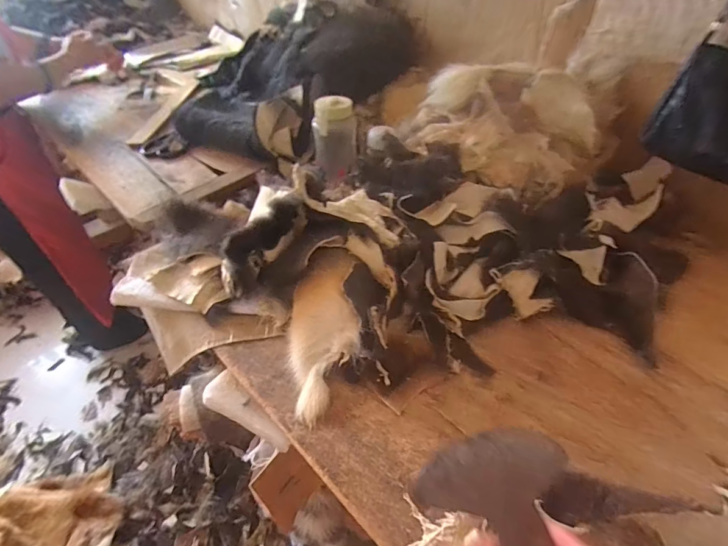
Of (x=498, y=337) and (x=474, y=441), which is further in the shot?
(x=498, y=337)

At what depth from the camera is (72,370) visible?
5.530 feet

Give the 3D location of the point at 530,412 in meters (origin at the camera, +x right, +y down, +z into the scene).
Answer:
(0.199, 0.168, 0.470)

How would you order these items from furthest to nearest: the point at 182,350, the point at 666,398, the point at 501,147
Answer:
the point at 501,147 > the point at 182,350 > the point at 666,398

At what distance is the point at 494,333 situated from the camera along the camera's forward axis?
1.828ft

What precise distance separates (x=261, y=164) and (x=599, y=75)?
670 millimetres

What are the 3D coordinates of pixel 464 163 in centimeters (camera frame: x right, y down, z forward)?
(17.1, -18.7, 66.8)

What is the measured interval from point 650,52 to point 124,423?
72.33 inches

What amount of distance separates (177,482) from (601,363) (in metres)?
1.29

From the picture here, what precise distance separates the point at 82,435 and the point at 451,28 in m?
1.76

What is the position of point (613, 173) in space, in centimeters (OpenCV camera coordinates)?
(47.4, -18.9, 74.5)

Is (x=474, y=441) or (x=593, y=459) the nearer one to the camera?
(x=474, y=441)

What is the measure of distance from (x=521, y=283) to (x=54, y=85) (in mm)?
1383

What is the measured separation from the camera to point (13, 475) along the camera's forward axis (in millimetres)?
1315

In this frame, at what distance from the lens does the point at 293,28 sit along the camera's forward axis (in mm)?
957

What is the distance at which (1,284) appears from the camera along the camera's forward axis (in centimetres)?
177.8

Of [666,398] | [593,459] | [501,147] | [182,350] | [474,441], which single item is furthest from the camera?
[501,147]

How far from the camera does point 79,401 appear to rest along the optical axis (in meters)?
1.60

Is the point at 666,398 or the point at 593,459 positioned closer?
the point at 593,459

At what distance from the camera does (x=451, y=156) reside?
0.64m

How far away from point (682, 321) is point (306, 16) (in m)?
0.99

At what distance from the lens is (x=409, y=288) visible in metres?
0.52

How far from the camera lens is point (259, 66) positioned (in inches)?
38.58
